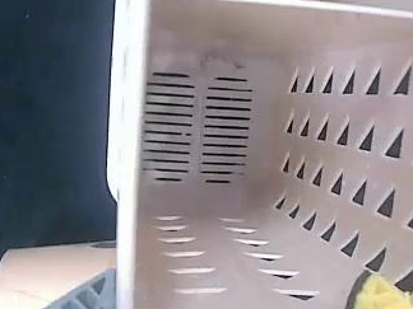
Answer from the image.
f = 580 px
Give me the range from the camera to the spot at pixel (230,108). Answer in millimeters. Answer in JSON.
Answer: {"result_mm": 247}
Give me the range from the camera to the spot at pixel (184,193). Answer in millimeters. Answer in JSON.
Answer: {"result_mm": 245}
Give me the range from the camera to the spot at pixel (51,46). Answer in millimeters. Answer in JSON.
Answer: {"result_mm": 246}
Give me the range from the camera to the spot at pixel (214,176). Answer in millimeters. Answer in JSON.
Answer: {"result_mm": 249}
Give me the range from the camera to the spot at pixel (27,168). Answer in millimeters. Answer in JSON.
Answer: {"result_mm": 248}
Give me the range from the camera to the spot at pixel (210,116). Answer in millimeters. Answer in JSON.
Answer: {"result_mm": 247}
